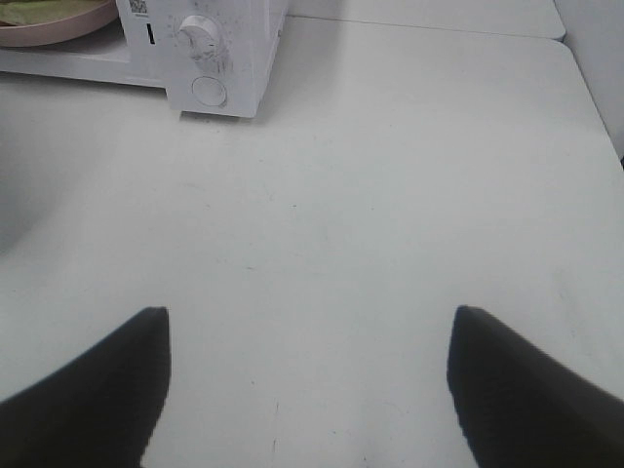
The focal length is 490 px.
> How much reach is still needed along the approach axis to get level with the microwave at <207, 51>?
Around 14.4 inches forward.
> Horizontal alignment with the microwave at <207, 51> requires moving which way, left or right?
Left!
